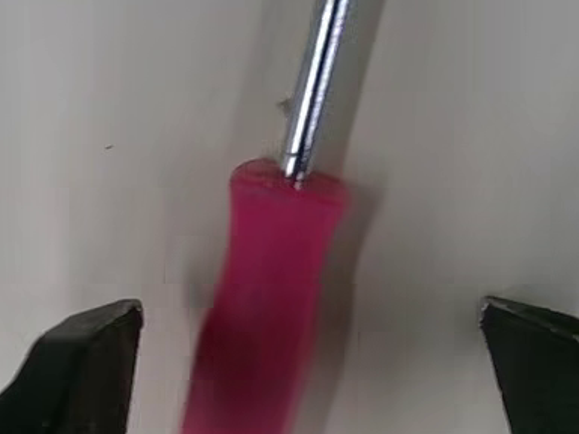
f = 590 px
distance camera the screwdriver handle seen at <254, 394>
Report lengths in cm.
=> 9.6
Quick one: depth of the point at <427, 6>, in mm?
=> 87
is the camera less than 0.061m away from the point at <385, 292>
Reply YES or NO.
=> NO
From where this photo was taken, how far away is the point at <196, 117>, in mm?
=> 98
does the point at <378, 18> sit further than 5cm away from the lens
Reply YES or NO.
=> YES
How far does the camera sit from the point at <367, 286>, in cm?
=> 10.2
